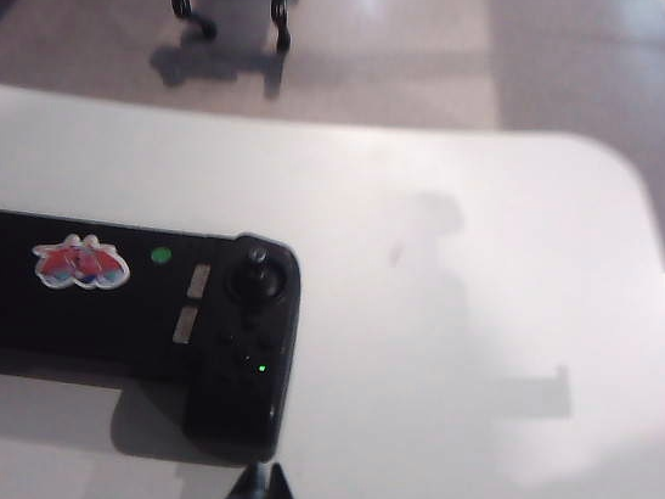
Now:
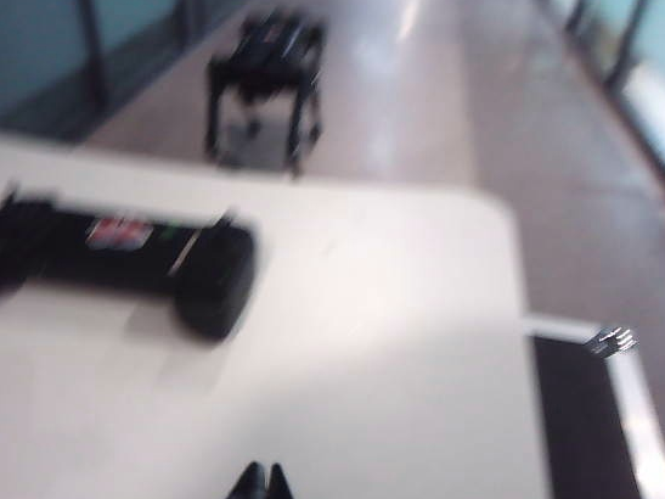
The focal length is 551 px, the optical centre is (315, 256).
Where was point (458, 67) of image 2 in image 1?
out of view
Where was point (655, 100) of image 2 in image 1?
out of view
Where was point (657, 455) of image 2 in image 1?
out of view
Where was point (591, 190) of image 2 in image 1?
[620, 42]
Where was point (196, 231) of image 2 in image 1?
[203, 253]
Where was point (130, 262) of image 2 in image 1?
[107, 325]
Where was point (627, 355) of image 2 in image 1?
out of view
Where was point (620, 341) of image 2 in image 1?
out of view
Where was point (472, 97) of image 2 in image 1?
out of view
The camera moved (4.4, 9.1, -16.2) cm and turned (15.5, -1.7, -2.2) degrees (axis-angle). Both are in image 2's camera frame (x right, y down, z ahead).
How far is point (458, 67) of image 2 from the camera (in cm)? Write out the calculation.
Same point in image 1: out of view, so can't triangulate
Estimated depth ≈ 316.3 cm
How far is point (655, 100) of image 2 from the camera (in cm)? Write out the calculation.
Same point in image 1: out of view, so can't triangulate
Estimated depth ≈ 249.1 cm
